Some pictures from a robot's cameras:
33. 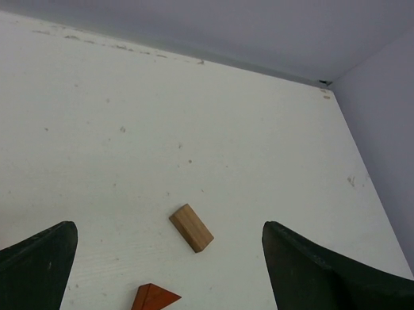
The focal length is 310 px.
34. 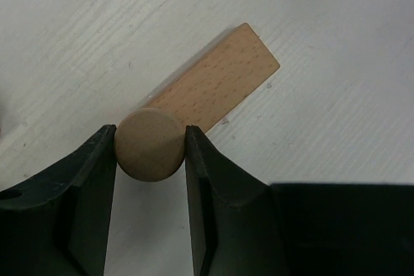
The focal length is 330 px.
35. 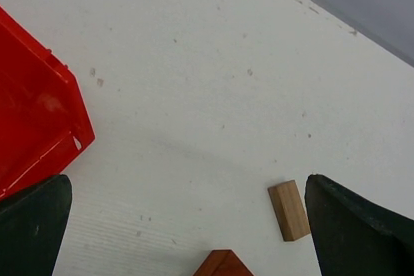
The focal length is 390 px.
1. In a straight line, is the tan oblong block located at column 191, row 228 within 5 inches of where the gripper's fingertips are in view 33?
No
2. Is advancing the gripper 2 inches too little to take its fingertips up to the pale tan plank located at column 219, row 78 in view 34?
No
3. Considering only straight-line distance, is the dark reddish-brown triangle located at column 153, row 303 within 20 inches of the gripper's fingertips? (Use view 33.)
Yes
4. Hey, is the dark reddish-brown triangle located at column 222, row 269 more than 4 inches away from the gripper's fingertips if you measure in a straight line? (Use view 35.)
Yes
